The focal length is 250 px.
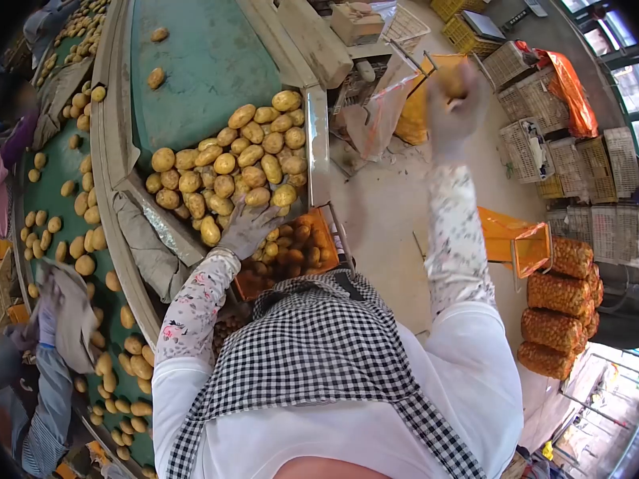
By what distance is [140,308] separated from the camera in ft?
1.186

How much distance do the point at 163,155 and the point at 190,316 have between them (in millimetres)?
322

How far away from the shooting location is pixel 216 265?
0.460 metres

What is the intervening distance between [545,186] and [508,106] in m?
0.742

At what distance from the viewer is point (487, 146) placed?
4.726ft

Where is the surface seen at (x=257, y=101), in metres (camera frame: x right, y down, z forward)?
(-0.132, -0.297, 0.454)

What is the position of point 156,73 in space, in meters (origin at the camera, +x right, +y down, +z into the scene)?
(-0.390, -0.402, 0.386)

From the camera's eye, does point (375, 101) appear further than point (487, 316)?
Yes

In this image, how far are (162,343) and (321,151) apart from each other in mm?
442

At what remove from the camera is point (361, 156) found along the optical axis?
4.477 ft

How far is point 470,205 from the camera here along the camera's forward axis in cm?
32.1

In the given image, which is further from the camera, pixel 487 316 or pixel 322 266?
pixel 322 266

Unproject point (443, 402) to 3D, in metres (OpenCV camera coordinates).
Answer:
(0.113, 0.147, 0.165)

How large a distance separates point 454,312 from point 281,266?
24.61 inches

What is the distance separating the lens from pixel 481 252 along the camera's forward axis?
1.047 ft

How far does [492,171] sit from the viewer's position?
4.924ft

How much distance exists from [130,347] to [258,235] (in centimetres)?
39.0

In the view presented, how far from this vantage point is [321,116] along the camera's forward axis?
1.461 feet

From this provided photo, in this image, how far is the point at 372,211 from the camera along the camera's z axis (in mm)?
1428

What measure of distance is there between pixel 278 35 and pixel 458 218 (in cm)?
53.7
